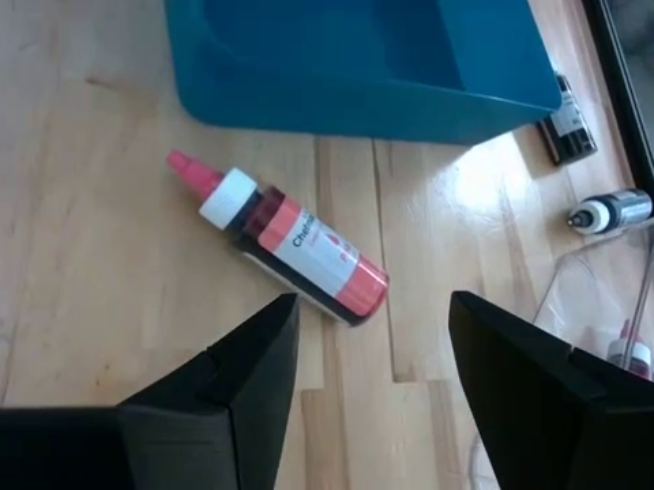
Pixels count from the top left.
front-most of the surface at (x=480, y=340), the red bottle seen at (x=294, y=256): surface at (x=480, y=340)
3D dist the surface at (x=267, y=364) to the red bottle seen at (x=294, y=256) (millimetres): 127
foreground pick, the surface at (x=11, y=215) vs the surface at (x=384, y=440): surface at (x=11, y=215)
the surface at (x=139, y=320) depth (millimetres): 189
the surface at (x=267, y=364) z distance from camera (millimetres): 75
